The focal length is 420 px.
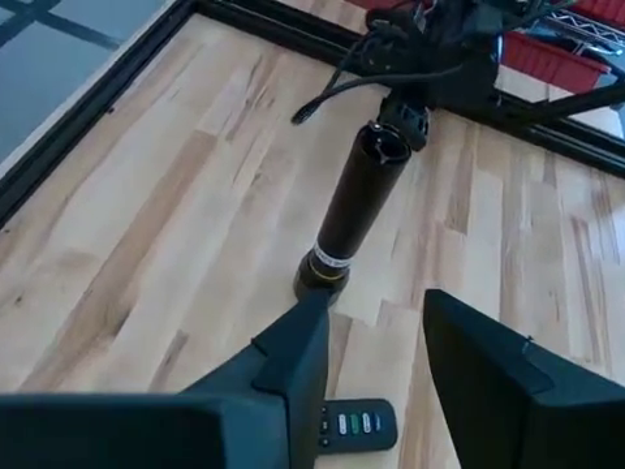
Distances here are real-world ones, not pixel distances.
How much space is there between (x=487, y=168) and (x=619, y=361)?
0.961 feet

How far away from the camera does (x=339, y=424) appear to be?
35.7cm

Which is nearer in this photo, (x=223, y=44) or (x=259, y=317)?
(x=259, y=317)

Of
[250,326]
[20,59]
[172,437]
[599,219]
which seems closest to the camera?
[172,437]

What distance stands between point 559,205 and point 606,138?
0.602 ft

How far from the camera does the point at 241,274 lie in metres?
0.422

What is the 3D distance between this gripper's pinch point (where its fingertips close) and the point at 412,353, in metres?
0.332

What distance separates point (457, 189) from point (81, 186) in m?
0.440

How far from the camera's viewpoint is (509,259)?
1.654 ft

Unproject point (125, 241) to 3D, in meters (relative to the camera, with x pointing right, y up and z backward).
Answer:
(-0.177, -0.007, -0.414)

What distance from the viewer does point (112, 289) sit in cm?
38.8

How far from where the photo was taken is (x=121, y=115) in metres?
0.493

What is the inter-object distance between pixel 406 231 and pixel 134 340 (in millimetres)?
307

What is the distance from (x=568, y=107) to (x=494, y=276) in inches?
12.63

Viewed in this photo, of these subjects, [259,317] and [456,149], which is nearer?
[259,317]

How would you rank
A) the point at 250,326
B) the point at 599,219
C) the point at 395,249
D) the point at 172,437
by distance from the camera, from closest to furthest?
the point at 172,437 → the point at 250,326 → the point at 395,249 → the point at 599,219

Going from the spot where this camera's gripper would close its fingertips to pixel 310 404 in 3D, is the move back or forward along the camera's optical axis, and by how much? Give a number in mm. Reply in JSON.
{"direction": "back", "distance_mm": 33}

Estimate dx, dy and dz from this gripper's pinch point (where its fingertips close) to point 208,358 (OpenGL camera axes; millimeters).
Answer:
(-108, -89, -267)

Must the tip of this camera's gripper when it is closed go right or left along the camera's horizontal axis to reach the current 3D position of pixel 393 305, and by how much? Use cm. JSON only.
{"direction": "right", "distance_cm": 6.8}

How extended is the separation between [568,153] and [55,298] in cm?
70.4

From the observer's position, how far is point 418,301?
0.448 m

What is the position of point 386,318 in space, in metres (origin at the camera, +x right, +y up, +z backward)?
(0.076, -0.087, -0.430)

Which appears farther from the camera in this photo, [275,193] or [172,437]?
[275,193]

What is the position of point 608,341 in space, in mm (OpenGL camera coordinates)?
(346, -126, -465)

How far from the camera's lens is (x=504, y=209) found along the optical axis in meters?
0.551

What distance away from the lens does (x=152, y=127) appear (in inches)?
19.41

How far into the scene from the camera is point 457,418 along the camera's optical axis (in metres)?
0.083
